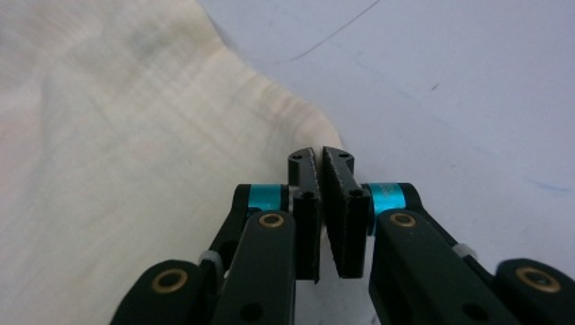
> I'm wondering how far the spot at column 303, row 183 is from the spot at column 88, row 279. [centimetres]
8.9 cm
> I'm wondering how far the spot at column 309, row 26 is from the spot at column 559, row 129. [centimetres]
11.7 cm
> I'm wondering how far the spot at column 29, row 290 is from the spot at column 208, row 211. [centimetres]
6.9 cm
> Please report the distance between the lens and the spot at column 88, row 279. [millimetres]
I'd estimate 107 mm.
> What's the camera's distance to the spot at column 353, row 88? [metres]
I'd say 0.133 m.
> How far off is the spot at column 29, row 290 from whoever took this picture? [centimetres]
I'd say 10.7 cm.
